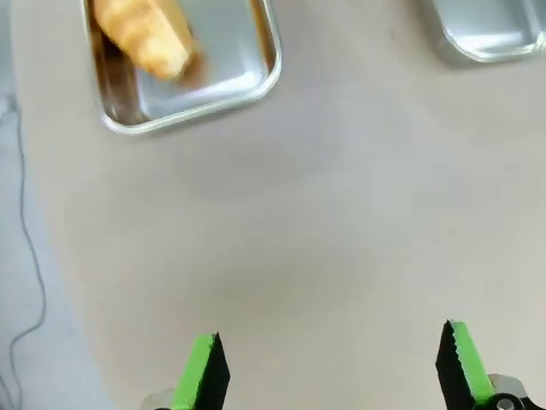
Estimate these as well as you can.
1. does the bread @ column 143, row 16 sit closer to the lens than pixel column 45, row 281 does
yes
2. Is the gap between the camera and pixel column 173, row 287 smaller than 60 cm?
yes
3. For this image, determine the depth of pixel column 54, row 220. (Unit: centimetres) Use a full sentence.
The estimated depth of pixel column 54, row 220 from the camera is 32.6 cm.
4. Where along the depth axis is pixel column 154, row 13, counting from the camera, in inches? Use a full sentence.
Pixel column 154, row 13 has a depth from the camera of 9.4 in.
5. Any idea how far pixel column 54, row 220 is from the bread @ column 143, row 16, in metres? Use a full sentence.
The segment joining pixel column 54, row 220 and the bread @ column 143, row 16 has a length of 0.191 m.
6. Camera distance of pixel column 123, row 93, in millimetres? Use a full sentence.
The estimated depth of pixel column 123, row 93 from the camera is 296 mm.
